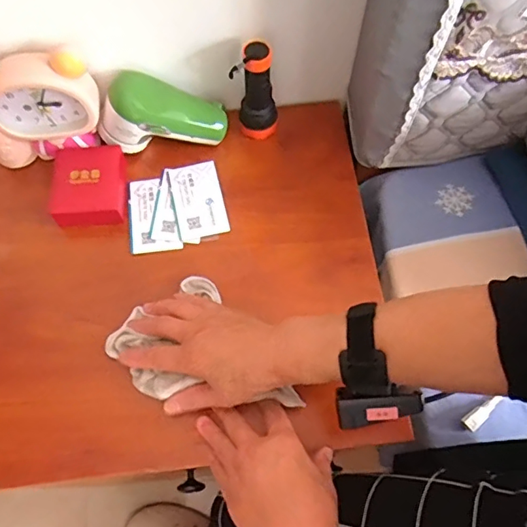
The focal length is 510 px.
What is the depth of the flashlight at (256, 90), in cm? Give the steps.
Edge pixels: (250, 41), (259, 139)
Real size: about 10.6 cm
Size in the image = sqrt((259 - 250)^2 + (139 - 41)^2) = 98 px
Depth = focal length * real size / size in the image = 510 * 10.6 / 98 = 55.2 cm
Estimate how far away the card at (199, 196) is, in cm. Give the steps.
Edge pixels: (191, 165), (206, 237)
Real size: about 8.2 cm
Size in the image = sqrt((206 - 191)^2 + (237 - 165)^2) = 74 px
Depth = focal length * real size / size in the image = 510 * 8.2 / 74 = 56.5 cm
